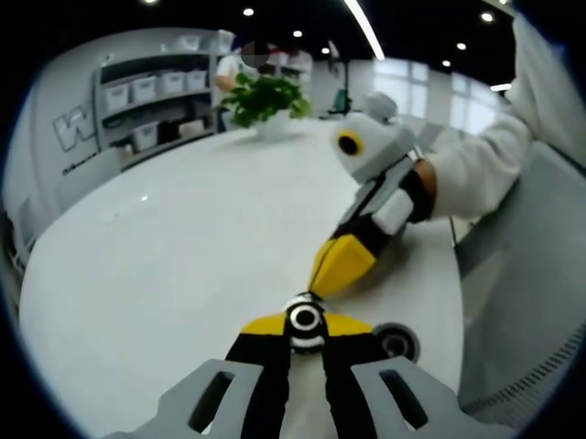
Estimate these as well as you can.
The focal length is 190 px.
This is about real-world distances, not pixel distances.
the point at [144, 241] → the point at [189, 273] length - 122 mm
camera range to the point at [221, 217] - 265 mm
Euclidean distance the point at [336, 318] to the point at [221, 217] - 222 mm
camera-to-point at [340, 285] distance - 133 mm
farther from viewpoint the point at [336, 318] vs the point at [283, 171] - the point at [283, 171]
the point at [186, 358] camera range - 103 mm
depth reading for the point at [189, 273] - 175 mm
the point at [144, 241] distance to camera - 216 mm
